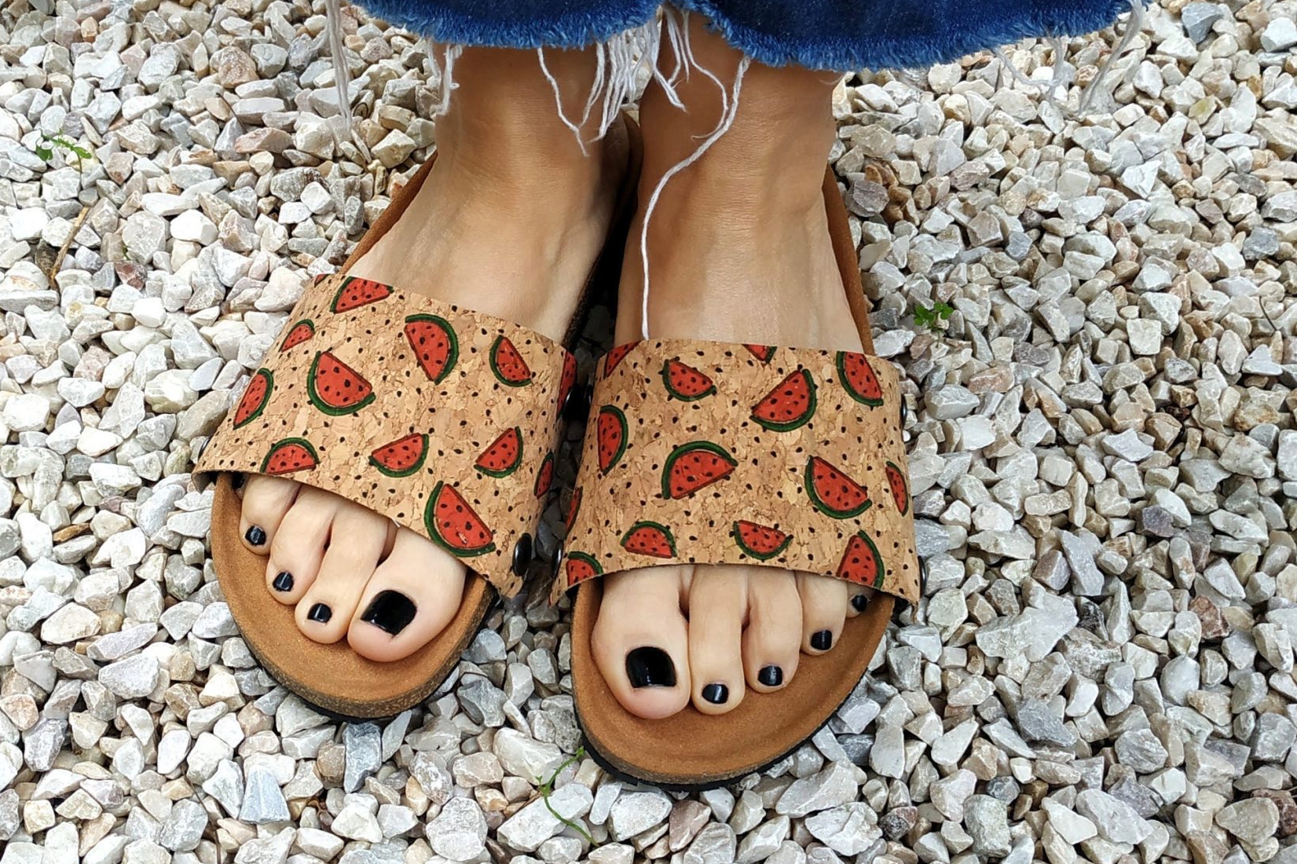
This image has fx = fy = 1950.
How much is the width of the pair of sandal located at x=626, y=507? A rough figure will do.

224 mm.

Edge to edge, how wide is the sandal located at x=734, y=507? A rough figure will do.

109 mm.

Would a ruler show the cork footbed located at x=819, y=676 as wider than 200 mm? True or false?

False.

